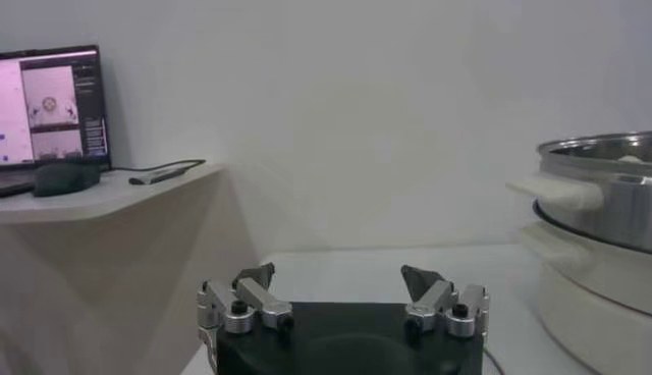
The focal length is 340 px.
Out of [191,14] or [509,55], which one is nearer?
[509,55]

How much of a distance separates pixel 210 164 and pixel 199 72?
187mm

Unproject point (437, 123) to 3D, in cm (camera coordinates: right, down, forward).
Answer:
(20.8, -12.3, 63.5)

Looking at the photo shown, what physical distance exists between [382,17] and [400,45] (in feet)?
0.20

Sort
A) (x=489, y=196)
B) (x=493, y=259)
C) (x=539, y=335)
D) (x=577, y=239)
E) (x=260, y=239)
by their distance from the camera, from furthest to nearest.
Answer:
(x=260, y=239) > (x=489, y=196) > (x=493, y=259) > (x=539, y=335) > (x=577, y=239)

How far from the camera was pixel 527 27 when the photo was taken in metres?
0.59

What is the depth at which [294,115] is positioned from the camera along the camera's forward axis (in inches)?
26.22

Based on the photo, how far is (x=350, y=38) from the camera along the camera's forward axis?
0.62 m

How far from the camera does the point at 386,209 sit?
0.68 metres

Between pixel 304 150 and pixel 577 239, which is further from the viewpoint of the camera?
pixel 304 150

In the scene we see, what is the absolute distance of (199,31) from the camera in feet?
2.16

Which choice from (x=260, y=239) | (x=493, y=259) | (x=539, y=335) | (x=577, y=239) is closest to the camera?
(x=577, y=239)

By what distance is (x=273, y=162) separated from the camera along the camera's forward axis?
0.69 m

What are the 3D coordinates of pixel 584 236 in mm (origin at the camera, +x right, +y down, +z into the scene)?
(247, 46, 320)

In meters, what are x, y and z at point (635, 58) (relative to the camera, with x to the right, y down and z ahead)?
(0.532, -0.225, 0.575)

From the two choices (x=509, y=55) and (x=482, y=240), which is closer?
(x=509, y=55)

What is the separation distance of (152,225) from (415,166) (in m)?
0.59

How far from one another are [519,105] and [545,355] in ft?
1.41

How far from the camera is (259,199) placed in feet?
2.33

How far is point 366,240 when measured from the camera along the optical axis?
695 mm

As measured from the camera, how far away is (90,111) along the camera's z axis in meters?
0.68

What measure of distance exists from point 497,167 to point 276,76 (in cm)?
46.1

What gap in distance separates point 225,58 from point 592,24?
667 mm
